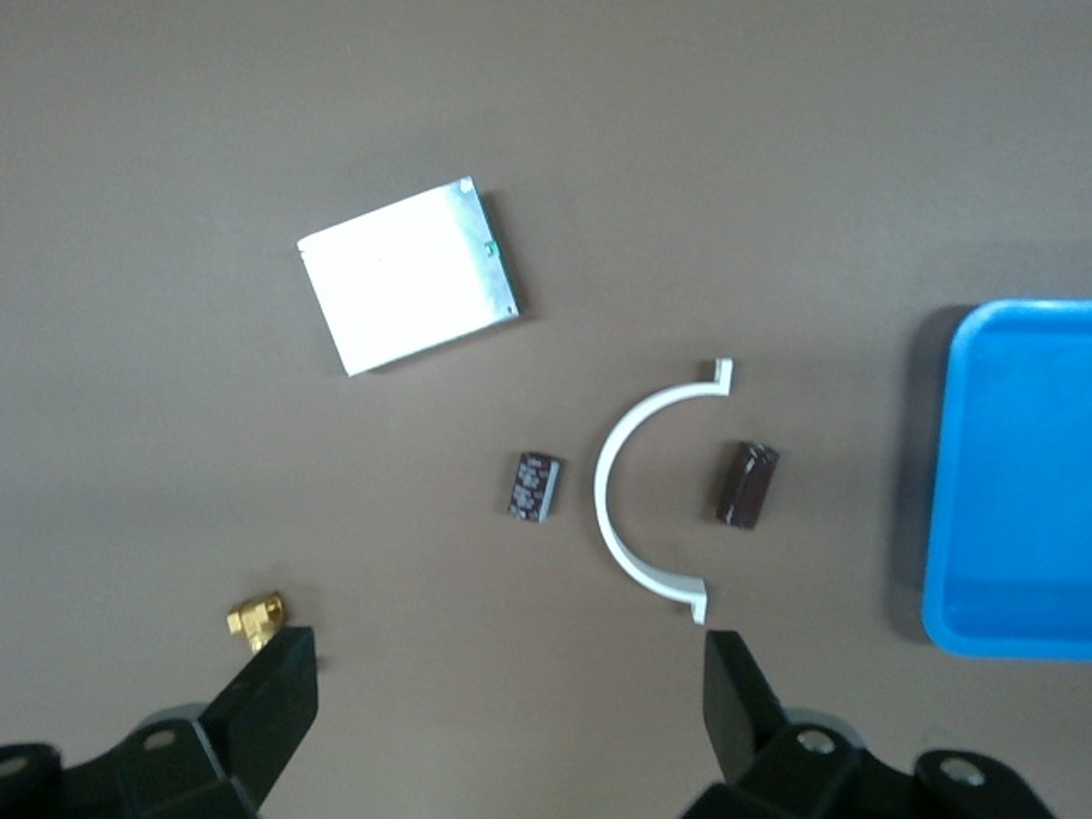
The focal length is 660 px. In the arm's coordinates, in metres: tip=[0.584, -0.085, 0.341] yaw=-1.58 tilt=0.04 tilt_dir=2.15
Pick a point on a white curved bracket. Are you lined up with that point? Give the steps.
White curved bracket: pixel (676, 587)
Going straight down, the gripper lands at: (553, 447)
Gap right in the picture ≈ 0.092 m
Gap up in the picture ≈ -0.105 m
Picture right, in the arm's axes = (cos(yaw), sin(yaw)) = (cos(-1.58), sin(-1.58)) = (-0.009, -1.000)
Picture up, in the arm's axes = (-sin(yaw), cos(yaw)) = (1.000, -0.009)
Move = gap right × picture right + gap up × picture up = 0.092 × (-0.009, -1.000) + (-0.105) × (1.000, -0.009) = (-0.106, -0.091) m
Target = tip + move = (0.584, -0.085) + (-0.106, -0.091) = (0.478, -0.176) m
Distance to move = √((-0.106)² + (-0.091)²) = 0.140 m
Lined up (within 0.02 m)? 0.140 ≥ 0.02, so no
